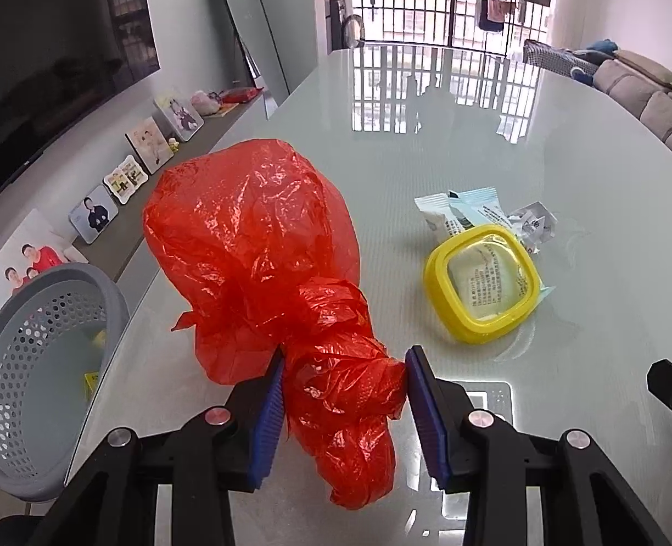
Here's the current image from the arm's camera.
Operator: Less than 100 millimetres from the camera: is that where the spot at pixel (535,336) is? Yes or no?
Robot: No
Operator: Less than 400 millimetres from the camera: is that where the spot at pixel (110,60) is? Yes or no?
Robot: No
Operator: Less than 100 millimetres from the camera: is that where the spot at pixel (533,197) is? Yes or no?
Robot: No
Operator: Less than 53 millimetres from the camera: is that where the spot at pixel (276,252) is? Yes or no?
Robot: No
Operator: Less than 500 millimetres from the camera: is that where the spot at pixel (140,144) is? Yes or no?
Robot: No
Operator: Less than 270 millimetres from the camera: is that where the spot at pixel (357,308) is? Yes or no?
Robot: Yes
